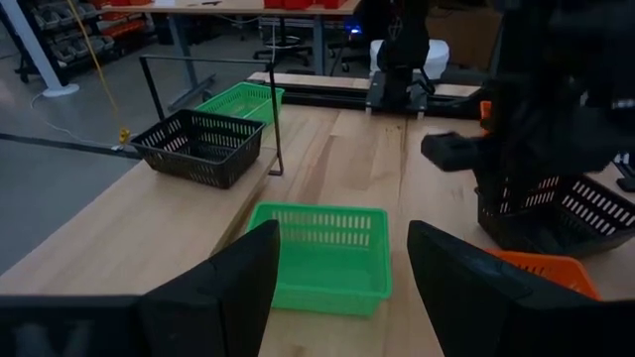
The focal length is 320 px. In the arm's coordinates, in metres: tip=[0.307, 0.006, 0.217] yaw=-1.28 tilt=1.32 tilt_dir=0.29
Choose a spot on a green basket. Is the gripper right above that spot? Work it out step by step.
Green basket: pixel (333, 269)
Spot straight below the gripper: below the image
Offset right in the image ≈ 0.002 m
Offset up in the image ≈ 0.171 m
Image right, in the arm's axes = (cos(yaw), sin(yaw)) = (cos(-1.28), sin(-1.28)) = (0.287, -0.958)
Image up, in the arm's axes = (-sin(yaw), cos(yaw)) = (0.958, 0.287)
Move = offset right × image right + offset up × image up = 0.002 × (0.287, -0.958) + 0.171 × (0.958, 0.287) = (0.164, 0.047) m
Target = tip + move = (0.307, 0.006) + (0.164, 0.047) = (0.471, 0.053) m
Length of the move = √(0.164² + 0.047²) = 0.171 m
Lined up (within 0.02 m)? 0.171 ≥ 0.02, so no
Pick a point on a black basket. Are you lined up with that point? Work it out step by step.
Black basket: pixel (199, 147)
Spot straight below the gripper: below the image
Offset right in the image ≈ -0.201 m
Offset up in the image ≈ 0.367 m
Image right, in the arm's axes = (cos(yaw), sin(yaw)) = (cos(-1.28), sin(-1.28)) = (0.287, -0.958)
Image up, in the arm's axes = (-sin(yaw), cos(yaw)) = (0.958, 0.287)
Move = offset right × image right + offset up × image up = -0.201 × (0.287, -0.958) + 0.367 × (0.958, 0.287) = (0.294, 0.298) m
Target = tip + move = (0.307, 0.006) + (0.294, 0.298) = (0.601, 0.304) m
Length of the move = √(0.294² + 0.298²) = 0.419 m
Lined up (within 0.02 m)? 0.419 ≥ 0.02, so no
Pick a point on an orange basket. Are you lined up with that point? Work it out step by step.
Orange basket: pixel (561, 269)
Spot straight below the gripper: below the image
Offset right in the image ≈ 0.219 m
Offset up in the image ≈ 0.125 m
Image right, in the arm's axes = (cos(yaw), sin(yaw)) = (cos(-1.28), sin(-1.28)) = (0.287, -0.958)
Image up, in the arm's axes = (-sin(yaw), cos(yaw)) = (0.958, 0.287)
Move = offset right × image right + offset up × image up = 0.219 × (0.287, -0.958) + 0.125 × (0.958, 0.287) = (0.183, -0.174) m
Target = tip + move = (0.307, 0.006) + (0.183, -0.174) = (0.490, -0.168) m
Length of the move = √(0.183² + (-0.174)²) = 0.253 m
Lined up (within 0.02 m)? 0.253 ≥ 0.02, so no
